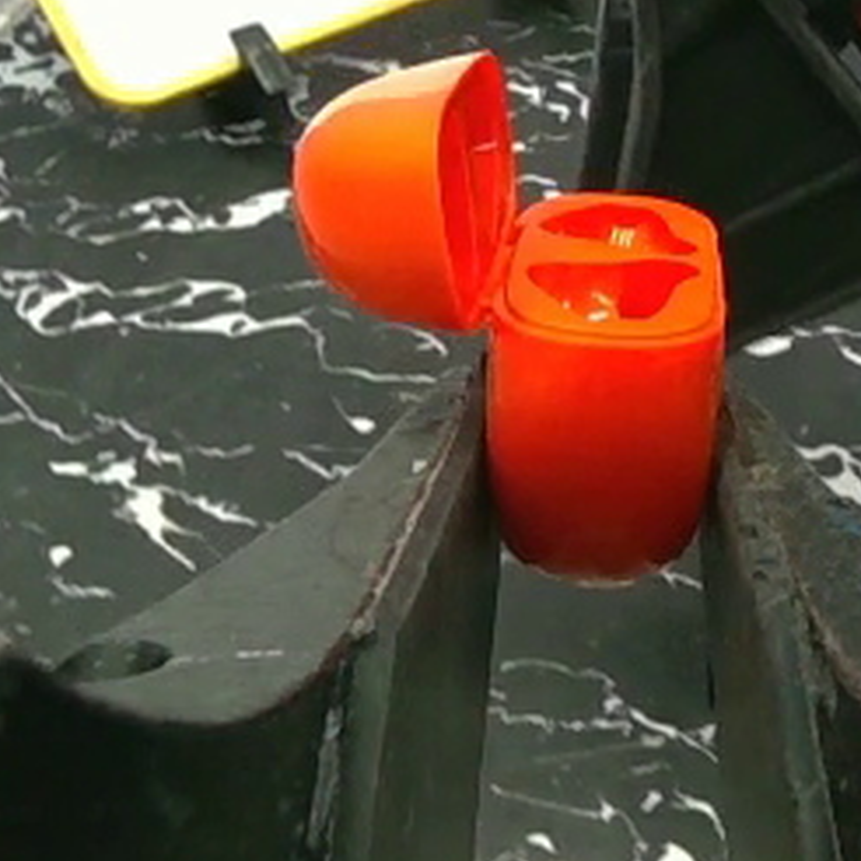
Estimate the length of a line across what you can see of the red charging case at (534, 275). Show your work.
Actual span: about 4.7 cm
Endpoints: (397, 74), (698, 513)
Apparent span = sqrt((698 - 397)^2 + (513 - 74)^2) = 532 px
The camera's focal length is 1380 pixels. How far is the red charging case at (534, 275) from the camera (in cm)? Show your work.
Distance = focal length * actual span / apparent span = 1380 * 4.7 / 532 = 12.2 cm
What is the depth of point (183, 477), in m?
0.40
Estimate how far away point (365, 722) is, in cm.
7.3
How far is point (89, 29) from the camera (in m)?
0.51
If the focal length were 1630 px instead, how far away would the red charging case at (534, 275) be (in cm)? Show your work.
Distance = focal length * actual span / apparent span = 1630 * 4.7 / 532 = 14.4 cm
